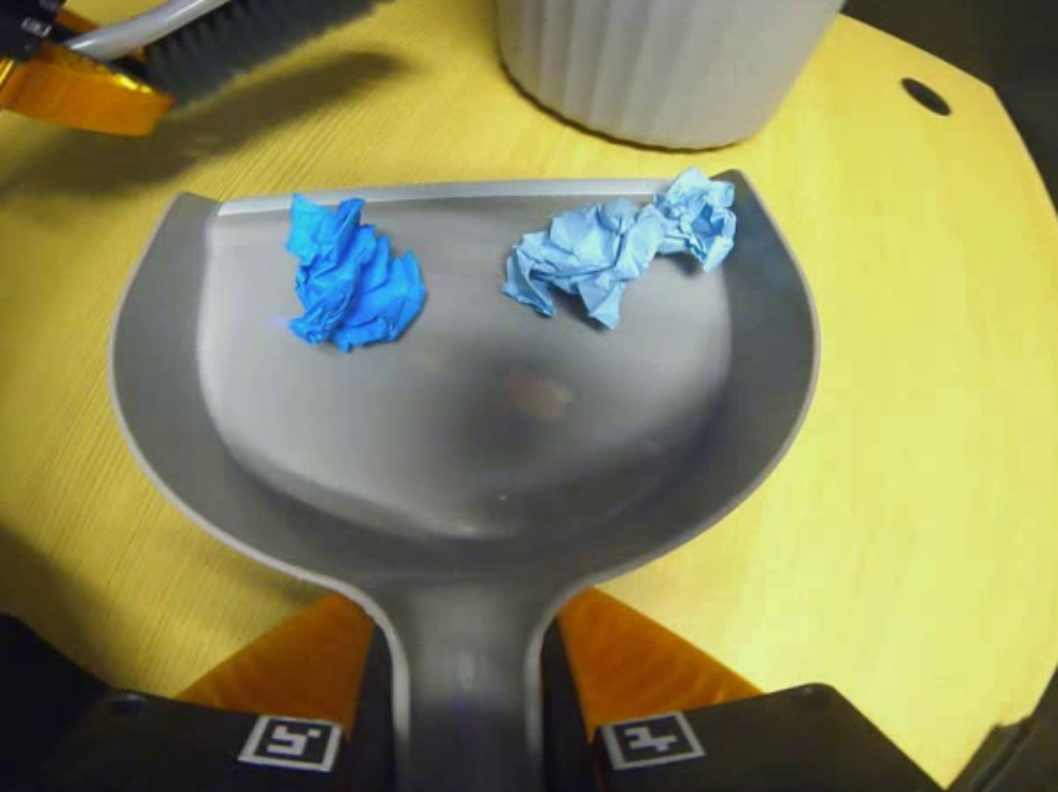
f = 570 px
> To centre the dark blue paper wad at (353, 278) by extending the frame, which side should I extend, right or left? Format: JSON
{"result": "left"}
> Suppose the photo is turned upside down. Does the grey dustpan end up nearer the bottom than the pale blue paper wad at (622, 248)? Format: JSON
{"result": "no"}
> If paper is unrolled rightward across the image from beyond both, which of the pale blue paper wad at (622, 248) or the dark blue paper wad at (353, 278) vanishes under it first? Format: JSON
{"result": "the dark blue paper wad"}
